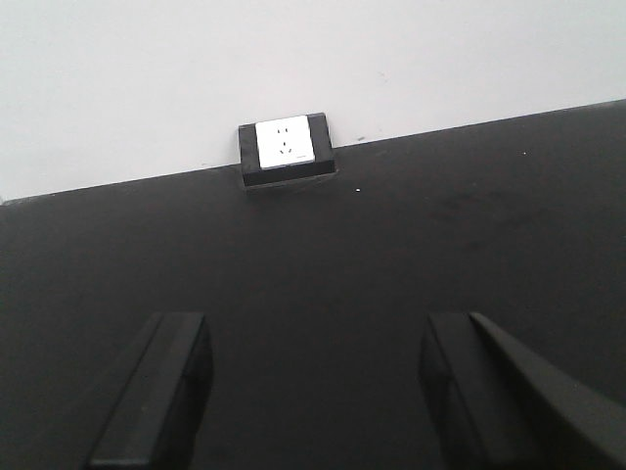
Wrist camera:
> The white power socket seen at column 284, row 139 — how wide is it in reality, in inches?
The breadth of the white power socket seen at column 284, row 139 is about 3.2 in.
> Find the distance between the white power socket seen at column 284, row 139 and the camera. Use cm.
Relative to the camera, the white power socket seen at column 284, row 139 sits at a depth of 76.4 cm.
